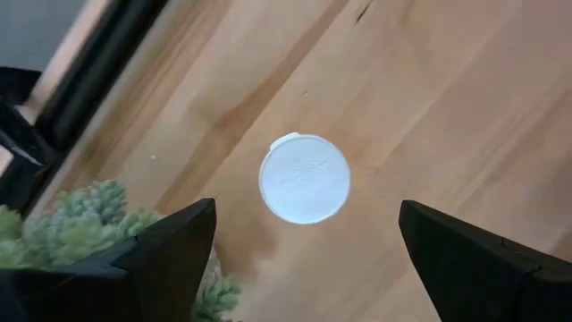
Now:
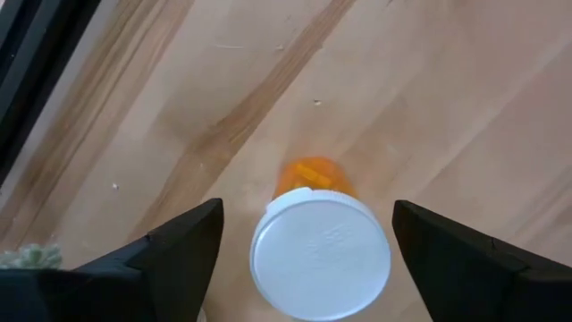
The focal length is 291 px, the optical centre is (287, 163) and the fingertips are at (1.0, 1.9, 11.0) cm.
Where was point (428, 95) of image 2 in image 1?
[385, 87]
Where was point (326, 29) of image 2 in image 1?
[314, 39]
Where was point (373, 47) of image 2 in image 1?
[346, 53]
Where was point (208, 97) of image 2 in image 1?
[228, 89]
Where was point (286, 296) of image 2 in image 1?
[281, 204]
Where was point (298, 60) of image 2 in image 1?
[295, 61]
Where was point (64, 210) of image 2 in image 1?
[113, 176]
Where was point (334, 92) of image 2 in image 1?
[318, 85]
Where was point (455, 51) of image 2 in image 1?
[403, 57]
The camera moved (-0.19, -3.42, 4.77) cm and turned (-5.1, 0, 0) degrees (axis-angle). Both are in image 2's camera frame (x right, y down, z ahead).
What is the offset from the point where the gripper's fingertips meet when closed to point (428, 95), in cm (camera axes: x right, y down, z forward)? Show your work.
Same point in image 1: (385, 87)
Lens distortion: small
Without the rotation = (385, 87) rotated by (5.1, 0, 0) degrees = (388, 59)
Disparity in x = 388 - 428 = -40 px
Pixels from centre = 388 - 287 = 101 px
Depth = (focal length * move right - pixels from centre * move ahead) / disparity = (291 * (-0.19) - 101 * 4.77) / (-40) = (-55.29 - 481.77) / (-40) = -537.06 / (-40) = 13.4 cm
Right of the camera = (x - centre x) * depth / focal length = (428 - 287) * 13.4 / 291 = 6.5 cm
Down from the camera = (y - centre y) * depth / focal length = (95 - 163) * 13.4 / 291 = -3.1 cm
From the fingertips = (right, down, depth) - fingertips = (6.5, -3.1, 13.4) - (1.0, 1.9, 11.0) = (5.5, -5.0, 2.4) cm
Between the fingers? no
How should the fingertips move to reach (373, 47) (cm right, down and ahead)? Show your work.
Same point in image 1: (346, 53)
Lens distortion: small
Without the rotation = (346, 53) rotated by (5.1, 0, 0) degrees = (348, 22)
Disparity in x = 348 - 373 = -25 px
Pixels from centre = 348 - 287 = 61 px
Depth = (focal length * move right - pixels from centre * move ahead) / disparity = (291 * (-0.19) - 61 * 4.77) / (-25) = (-55.29 - 290.97) / (-25) = -346.26 / (-25) = 13.9 cm
Right of the camera = (x - centre x) * depth / focal length = (373 - 287) * 13.9 / 291 = 4.1 cm
Down from the camera = (y - centre y) * depth / focal length = (47 - 163) * 13.9 / 291 = -5.5 cm
From the fingertips = (right, down, depth) - fingertips = (4.1, -5.5, 13.9) - (1.0, 1.9, 11.0) = (3.1, -7.4, 2.9) cm
Between the fingers? no
